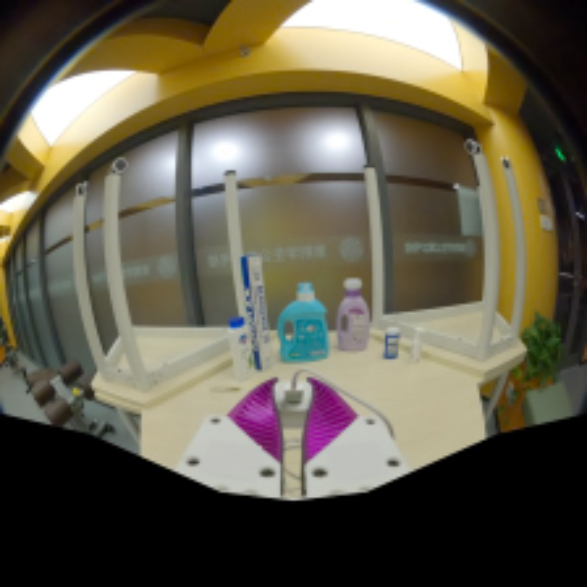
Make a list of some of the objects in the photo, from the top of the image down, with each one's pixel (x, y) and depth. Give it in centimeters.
blue and white box: [250, 263]; 68.4 cm
purple detergent bottle: [352, 313]; 81.2 cm
small white bottle: [394, 336]; 72.7 cm
blue detergent bottle: [310, 341]; 79.0 cm
small white bottle: [242, 357]; 69.4 cm

